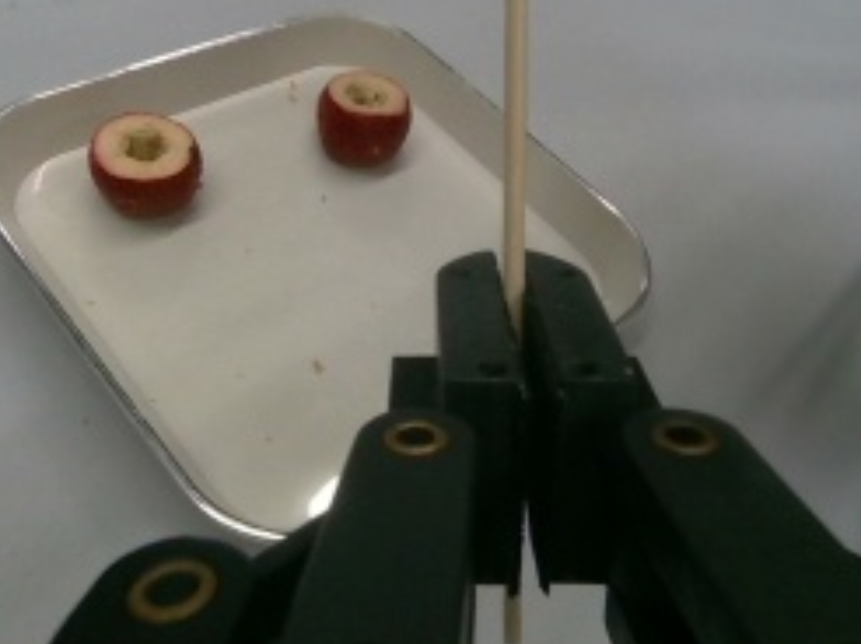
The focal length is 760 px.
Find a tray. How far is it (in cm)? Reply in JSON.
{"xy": [243, 306], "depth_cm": 19.9}
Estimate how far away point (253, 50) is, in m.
0.249
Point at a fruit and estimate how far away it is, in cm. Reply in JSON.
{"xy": [145, 148], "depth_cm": 20.8}
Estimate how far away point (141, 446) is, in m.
0.172
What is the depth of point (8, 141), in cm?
20.2
